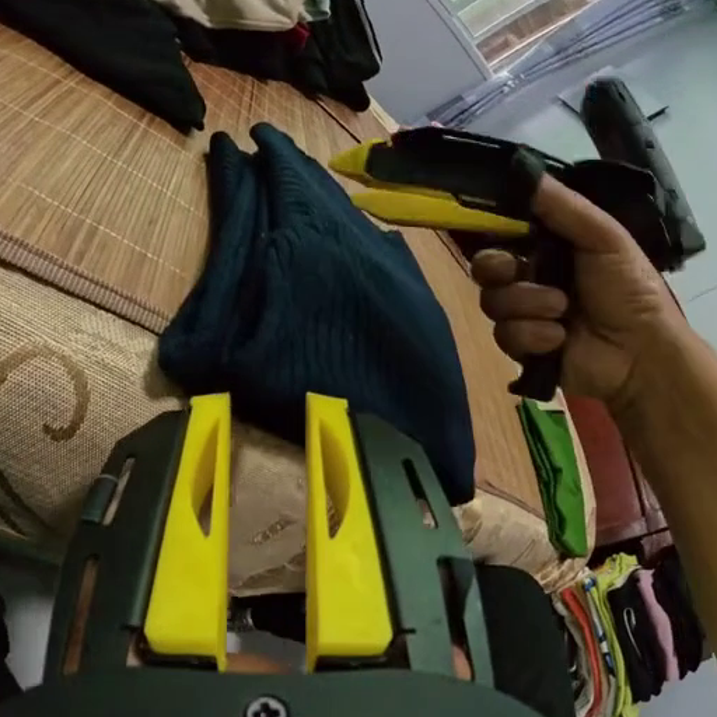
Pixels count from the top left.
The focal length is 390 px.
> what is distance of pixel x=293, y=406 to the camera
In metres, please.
0.237 metres
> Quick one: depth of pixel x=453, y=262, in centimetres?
119.7 centimetres
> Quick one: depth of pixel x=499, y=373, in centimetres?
106.3 centimetres
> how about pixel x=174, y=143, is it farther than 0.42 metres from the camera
no
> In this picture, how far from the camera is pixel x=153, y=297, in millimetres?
214 millimetres
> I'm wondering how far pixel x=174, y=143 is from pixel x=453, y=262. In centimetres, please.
99.5 centimetres
